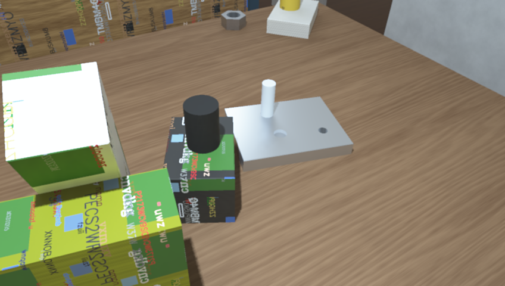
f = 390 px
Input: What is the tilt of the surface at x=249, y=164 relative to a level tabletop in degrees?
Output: About 90 deg
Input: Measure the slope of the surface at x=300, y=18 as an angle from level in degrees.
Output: About 0 deg
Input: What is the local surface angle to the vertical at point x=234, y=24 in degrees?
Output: About 0 deg
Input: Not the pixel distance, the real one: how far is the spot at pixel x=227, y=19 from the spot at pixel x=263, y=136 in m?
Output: About 0.27 m
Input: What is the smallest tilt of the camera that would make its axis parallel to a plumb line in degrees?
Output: About 50 deg
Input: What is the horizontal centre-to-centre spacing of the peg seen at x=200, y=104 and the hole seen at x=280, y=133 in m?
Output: About 0.09 m
